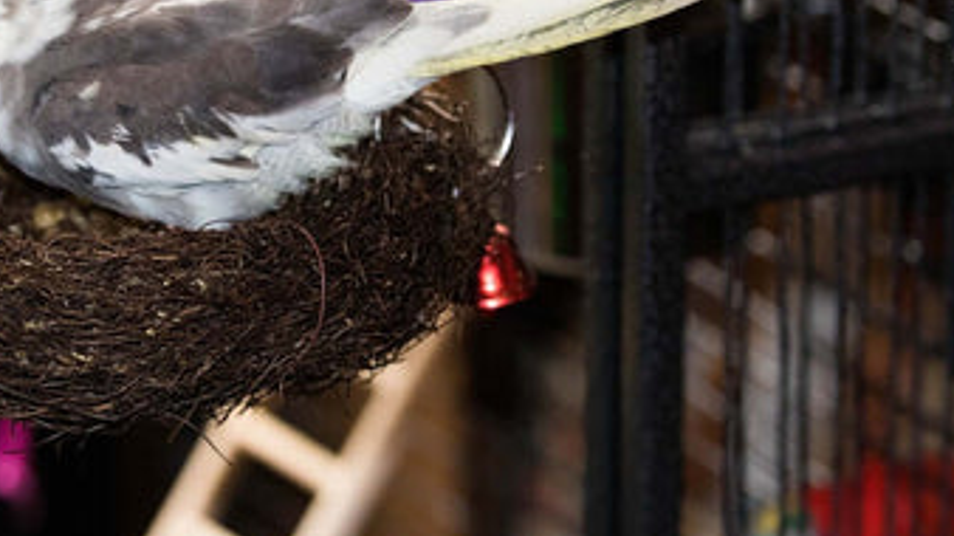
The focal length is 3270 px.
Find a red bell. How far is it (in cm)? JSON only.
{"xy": [500, 272], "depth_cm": 94.2}
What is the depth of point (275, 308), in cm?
86.1
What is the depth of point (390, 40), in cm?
86.9
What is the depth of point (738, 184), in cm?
101.1
